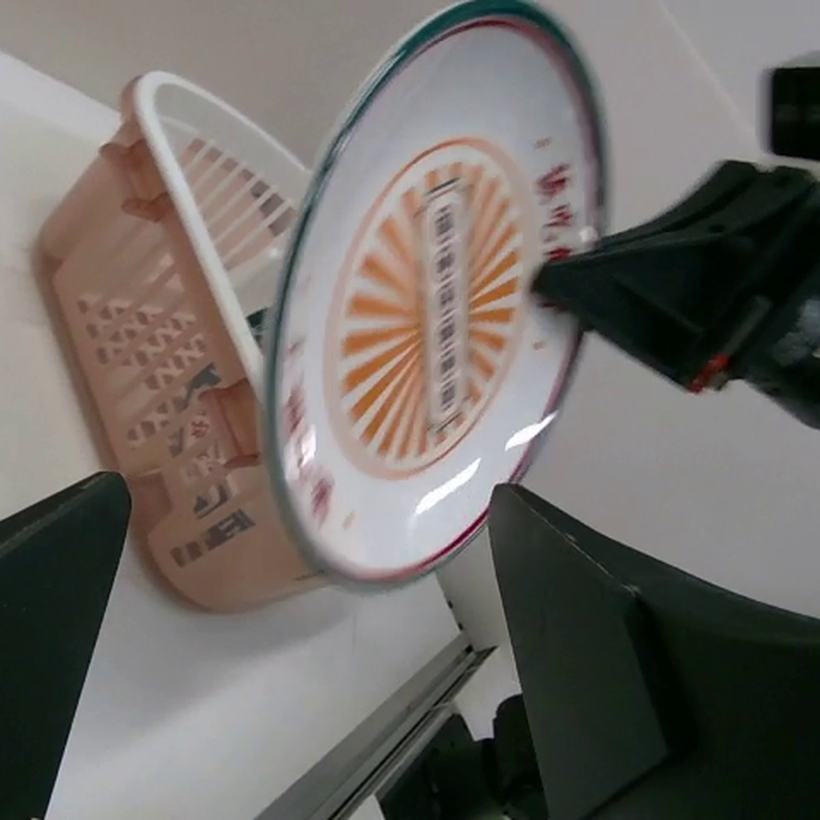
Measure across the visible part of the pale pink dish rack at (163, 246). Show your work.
Physical size ≈ 37.6 cm
Opposite edges: (168, 75), (186, 602)
Size in pixels = √((186 − 168)² + (602 − 75)²) = 527 px
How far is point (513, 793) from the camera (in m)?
0.544
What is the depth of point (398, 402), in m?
0.245
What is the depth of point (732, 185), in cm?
30.9
